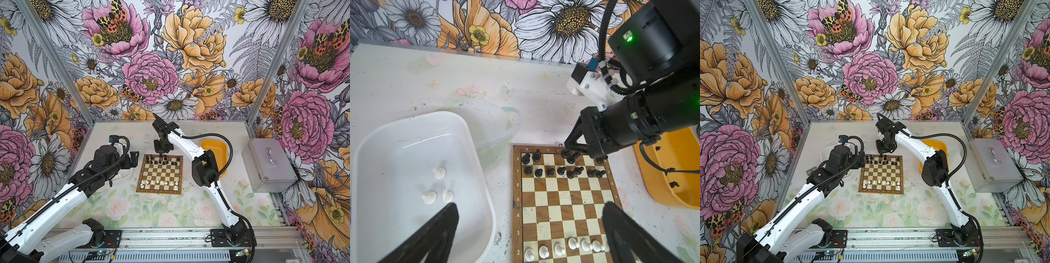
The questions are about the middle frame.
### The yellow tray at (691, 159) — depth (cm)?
Depth: 39.2 cm.

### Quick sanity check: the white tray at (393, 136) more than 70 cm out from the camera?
No.

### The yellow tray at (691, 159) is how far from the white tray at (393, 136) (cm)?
Best guess: 71.2 cm.

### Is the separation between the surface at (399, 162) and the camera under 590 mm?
Yes.

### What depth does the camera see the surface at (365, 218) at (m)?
Maybe 0.220 m.

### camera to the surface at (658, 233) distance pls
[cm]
The depth is 32.4 cm.

